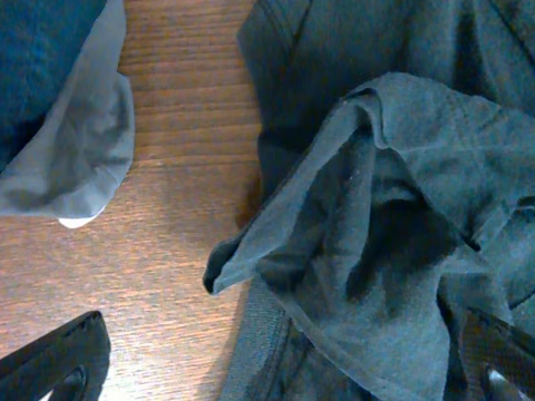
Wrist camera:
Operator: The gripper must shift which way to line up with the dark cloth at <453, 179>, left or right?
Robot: Right.
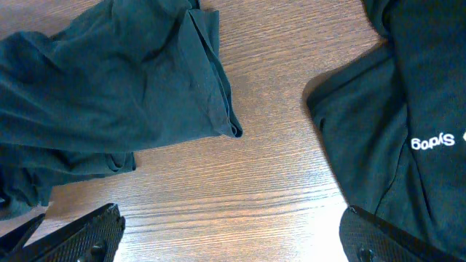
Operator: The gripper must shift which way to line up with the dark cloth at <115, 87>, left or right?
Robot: Left.
